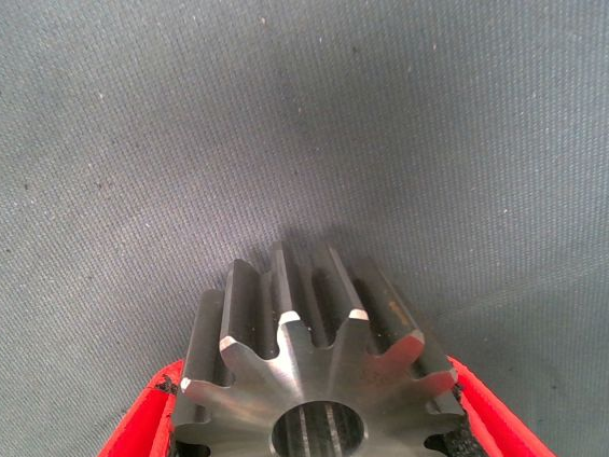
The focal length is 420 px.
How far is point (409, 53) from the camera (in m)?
0.082
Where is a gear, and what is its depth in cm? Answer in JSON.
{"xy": [313, 396], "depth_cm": 6.8}
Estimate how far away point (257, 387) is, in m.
0.067
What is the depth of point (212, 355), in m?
0.073
